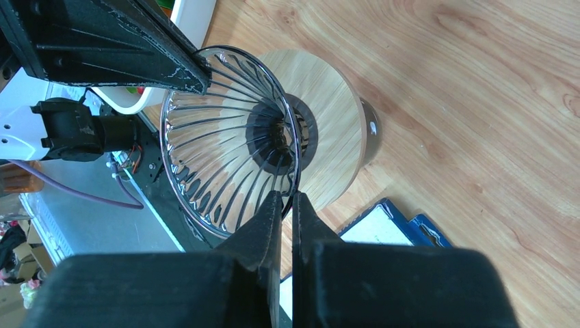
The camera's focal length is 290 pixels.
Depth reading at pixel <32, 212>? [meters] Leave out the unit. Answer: 0.826
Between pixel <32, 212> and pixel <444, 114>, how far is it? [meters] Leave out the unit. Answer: 1.049
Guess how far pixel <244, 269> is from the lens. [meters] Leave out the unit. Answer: 0.040
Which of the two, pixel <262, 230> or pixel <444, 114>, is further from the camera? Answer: pixel <444, 114>
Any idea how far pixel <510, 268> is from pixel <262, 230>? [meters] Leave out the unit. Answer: 0.289
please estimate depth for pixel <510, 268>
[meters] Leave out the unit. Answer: 0.269
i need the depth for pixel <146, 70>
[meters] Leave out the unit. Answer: 0.160
